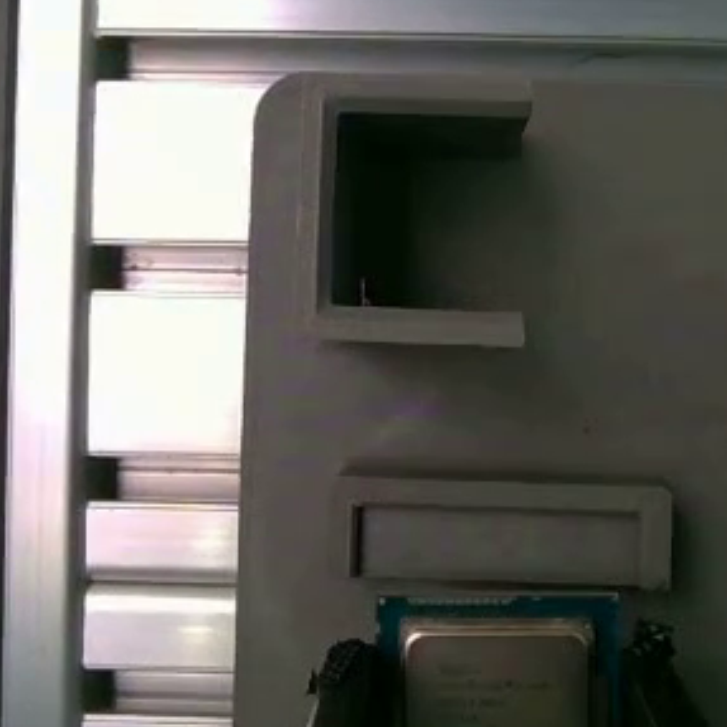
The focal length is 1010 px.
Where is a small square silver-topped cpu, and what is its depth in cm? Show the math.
Location: (495, 690)
Endpoints: (404, 724), (588, 724)
Apparent size = 588 - 404 = 184 px
Actual size ≈ 2.8 cm
Distance from the camera = focal length · actual size / apparent size = 1010 · 2.8 / 184 = 15.4 cm
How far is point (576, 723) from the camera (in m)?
0.152
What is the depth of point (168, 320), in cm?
19.1
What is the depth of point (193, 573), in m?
0.191
